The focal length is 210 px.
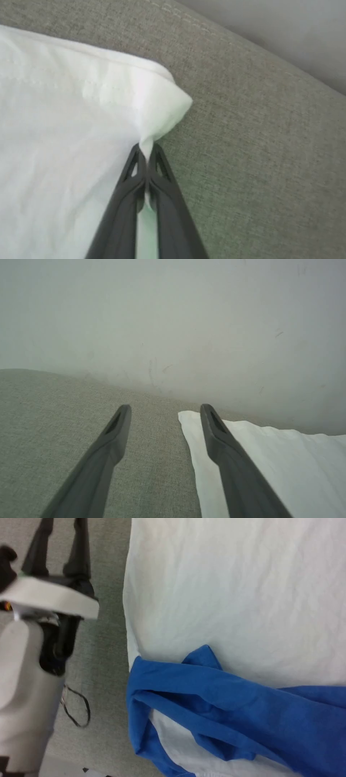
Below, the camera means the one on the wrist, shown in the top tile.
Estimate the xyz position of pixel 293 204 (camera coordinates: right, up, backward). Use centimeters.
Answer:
(6.8, -4.2, -12.8)

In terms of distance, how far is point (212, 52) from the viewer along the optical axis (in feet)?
0.412

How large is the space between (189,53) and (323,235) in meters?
0.134

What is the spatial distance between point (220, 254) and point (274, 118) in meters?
0.080

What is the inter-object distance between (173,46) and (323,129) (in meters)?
0.106

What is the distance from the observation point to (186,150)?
0.357ft

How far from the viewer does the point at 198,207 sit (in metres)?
0.108

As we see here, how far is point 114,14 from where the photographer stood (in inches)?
4.36

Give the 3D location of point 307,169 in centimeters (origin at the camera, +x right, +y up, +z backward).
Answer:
(7.8, -2.3, -13.2)

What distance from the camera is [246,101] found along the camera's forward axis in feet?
0.404

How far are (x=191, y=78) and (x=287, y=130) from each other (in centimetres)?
6.3

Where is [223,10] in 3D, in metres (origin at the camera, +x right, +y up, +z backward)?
(0.050, 0.119, -0.211)

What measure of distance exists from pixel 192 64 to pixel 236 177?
6.6 centimetres

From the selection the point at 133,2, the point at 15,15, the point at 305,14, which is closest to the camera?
the point at 15,15

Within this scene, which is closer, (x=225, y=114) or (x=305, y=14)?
(x=225, y=114)

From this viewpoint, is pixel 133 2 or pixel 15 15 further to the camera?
pixel 133 2

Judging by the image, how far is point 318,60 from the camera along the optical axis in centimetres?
24.4

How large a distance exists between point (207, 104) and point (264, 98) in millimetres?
36

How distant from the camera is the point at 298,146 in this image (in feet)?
0.429

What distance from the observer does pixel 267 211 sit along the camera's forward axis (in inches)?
4.79

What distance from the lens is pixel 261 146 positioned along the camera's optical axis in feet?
0.401

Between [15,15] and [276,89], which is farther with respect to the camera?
[276,89]

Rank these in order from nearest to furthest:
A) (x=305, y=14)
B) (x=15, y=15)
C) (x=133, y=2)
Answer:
(x=15, y=15), (x=133, y=2), (x=305, y=14)
